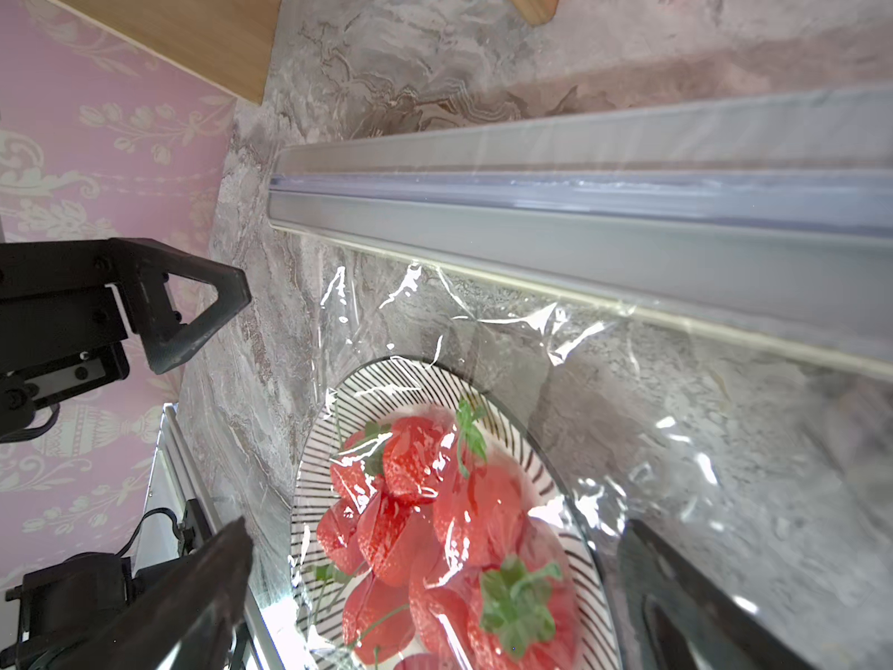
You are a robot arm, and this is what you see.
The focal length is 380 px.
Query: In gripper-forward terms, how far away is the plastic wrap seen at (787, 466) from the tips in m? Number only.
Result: 0.027
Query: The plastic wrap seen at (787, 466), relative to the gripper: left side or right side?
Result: right
